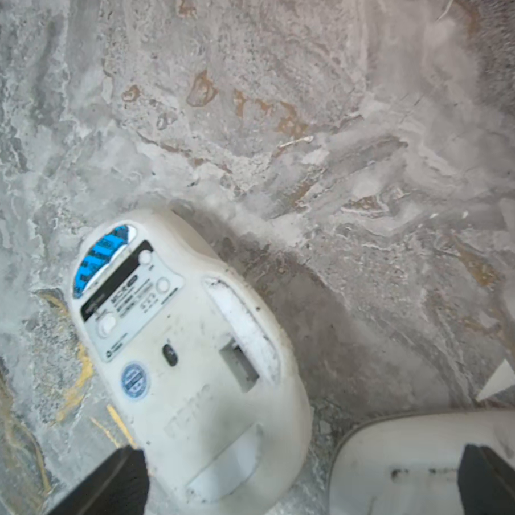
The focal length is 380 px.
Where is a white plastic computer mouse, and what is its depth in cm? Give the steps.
Pixel: (186, 340)
Edge pixels: (117, 219), (274, 503)
Size in pixels = √((274 − 117)² + (503 − 219)²) = 325 px
Real size ≈ 10.4 cm
Distance from the camera = focal length × real size ÷ size in pixels = 380 × 10.4 ÷ 325 = 12.2 cm
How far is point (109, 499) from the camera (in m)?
0.082
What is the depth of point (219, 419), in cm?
11.8
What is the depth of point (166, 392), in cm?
12.3
